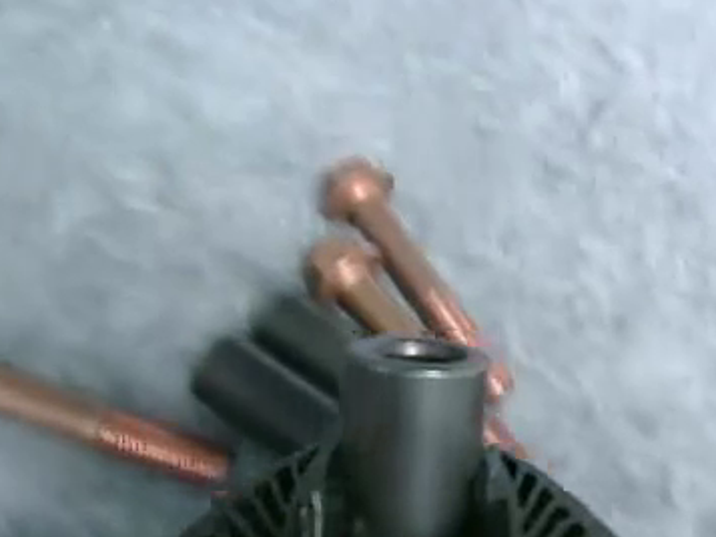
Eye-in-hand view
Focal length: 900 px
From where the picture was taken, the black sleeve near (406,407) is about 11.5 centimetres away.
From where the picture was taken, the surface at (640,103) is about 28.9 centimetres away.
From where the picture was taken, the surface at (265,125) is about 25.8 centimetres away.
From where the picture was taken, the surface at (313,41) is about 28.4 centimetres away.
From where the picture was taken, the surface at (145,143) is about 24.8 centimetres away.
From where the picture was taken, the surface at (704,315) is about 23.7 centimetres away.
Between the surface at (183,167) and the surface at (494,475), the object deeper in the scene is the surface at (183,167).
